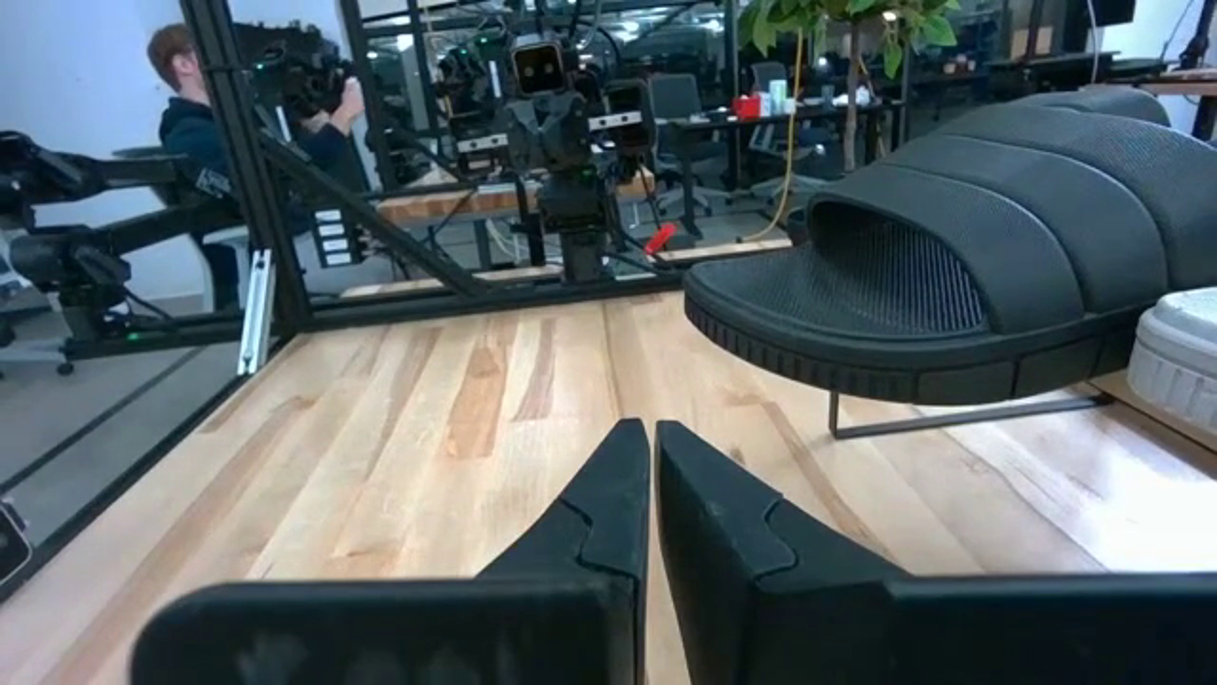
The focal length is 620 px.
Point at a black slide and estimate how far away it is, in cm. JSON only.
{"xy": [995, 250], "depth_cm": 16.7}
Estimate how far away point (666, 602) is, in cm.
31.2
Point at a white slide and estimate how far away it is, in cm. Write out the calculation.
Pixel: (1172, 368)
Opposite edges: (1172, 293), (1172, 413)
Size in pixels = 413 - 293 = 120 px
Physical size ≈ 2.9 cm
Distance from the camera = focal length · physical size / size in pixels = 620 · 2.9 / 120 = 15.0 cm
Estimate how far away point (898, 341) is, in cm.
17.0
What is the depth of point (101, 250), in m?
0.726
